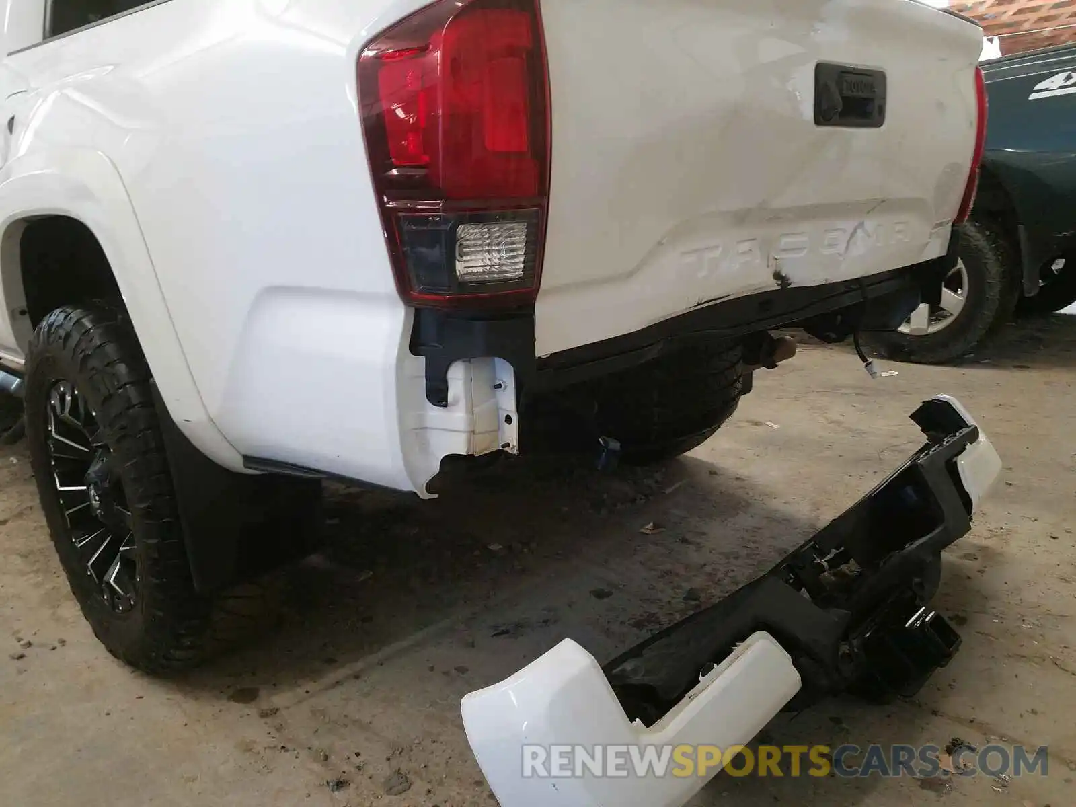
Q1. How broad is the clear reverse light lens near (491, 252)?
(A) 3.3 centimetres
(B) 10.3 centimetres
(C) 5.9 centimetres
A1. B

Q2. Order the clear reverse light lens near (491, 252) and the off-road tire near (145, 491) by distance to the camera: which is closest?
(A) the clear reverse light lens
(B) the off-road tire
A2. A

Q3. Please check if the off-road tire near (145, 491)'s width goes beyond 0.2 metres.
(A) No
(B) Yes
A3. B

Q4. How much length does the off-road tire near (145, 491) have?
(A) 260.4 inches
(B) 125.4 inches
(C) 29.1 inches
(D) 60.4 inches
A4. C

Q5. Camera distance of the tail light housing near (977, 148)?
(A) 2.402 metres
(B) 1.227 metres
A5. A

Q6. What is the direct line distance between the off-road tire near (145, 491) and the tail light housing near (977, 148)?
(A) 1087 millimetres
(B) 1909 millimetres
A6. B

